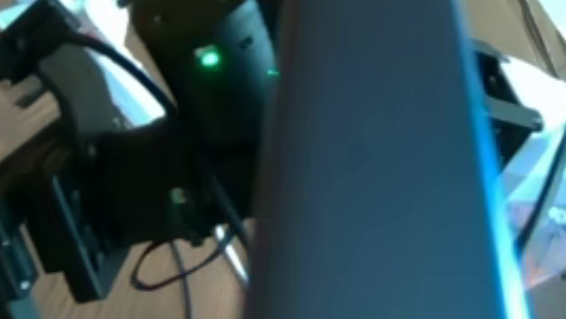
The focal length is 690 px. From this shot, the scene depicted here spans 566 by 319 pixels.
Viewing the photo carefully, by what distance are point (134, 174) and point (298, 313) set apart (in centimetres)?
27.1

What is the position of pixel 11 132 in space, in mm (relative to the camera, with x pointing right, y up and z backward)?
(-200, 21, -517)

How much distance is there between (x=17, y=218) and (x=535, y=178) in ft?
0.757

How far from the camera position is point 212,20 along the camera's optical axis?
0.820 feet

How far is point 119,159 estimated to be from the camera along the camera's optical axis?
0.317 metres

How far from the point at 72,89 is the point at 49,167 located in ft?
0.135

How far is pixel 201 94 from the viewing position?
26.9 centimetres

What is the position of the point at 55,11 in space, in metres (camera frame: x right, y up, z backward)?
(-0.105, 0.069, -0.320)

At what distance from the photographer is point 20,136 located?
0.522 metres

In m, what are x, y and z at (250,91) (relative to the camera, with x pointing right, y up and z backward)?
(-0.012, 0.027, -0.269)

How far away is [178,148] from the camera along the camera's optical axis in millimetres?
309

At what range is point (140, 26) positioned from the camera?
263 millimetres

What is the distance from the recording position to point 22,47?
0.307 meters

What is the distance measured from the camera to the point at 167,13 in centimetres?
26.1

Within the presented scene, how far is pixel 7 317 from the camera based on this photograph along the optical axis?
29.4 centimetres
